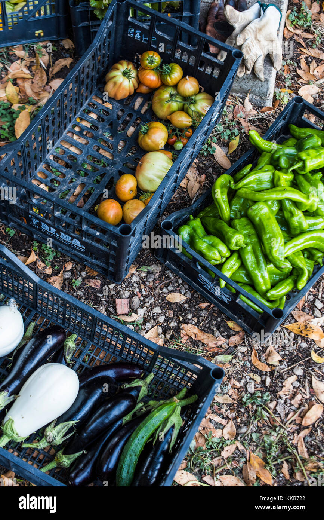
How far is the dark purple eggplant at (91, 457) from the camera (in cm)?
237.3
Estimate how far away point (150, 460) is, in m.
2.281
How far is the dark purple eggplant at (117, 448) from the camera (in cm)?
236.7
